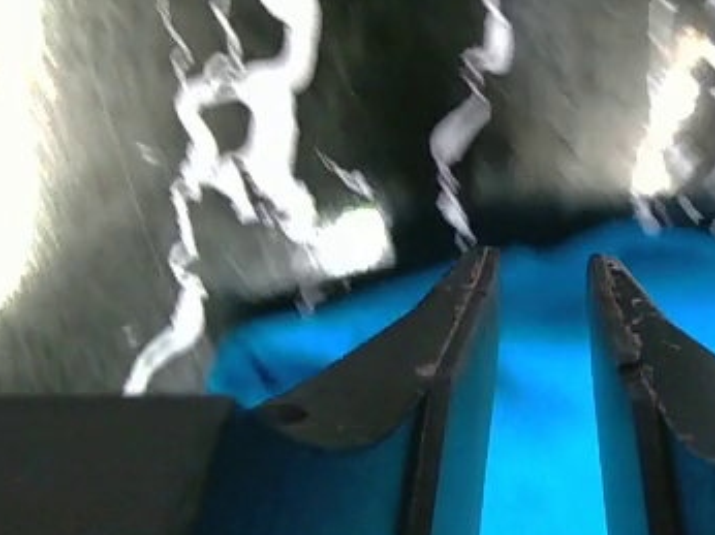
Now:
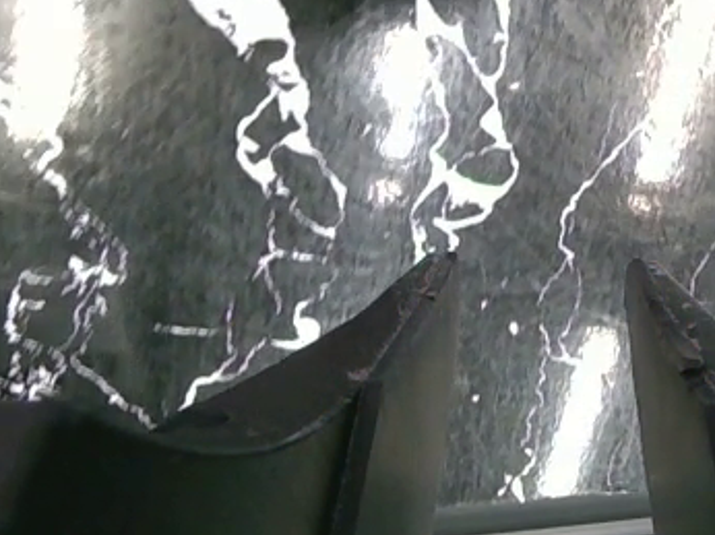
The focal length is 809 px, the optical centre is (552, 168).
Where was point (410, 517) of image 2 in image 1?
on the gripper
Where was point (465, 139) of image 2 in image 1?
out of view
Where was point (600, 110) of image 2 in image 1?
out of view
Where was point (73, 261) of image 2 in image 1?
out of view
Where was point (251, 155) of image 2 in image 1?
out of view
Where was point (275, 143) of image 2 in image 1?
out of view
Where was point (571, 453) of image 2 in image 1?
out of view
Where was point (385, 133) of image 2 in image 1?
out of view
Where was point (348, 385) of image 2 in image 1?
on the gripper
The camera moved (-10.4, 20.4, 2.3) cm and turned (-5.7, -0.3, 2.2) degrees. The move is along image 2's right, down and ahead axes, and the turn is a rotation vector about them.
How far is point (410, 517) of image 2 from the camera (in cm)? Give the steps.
Match in image 1: it moves with the camera, so can't triangulate
Estimated depth ≈ 9.9 cm
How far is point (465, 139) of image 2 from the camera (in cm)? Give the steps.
Match in image 1: out of view, so can't triangulate
Estimated depth ≈ 21.9 cm
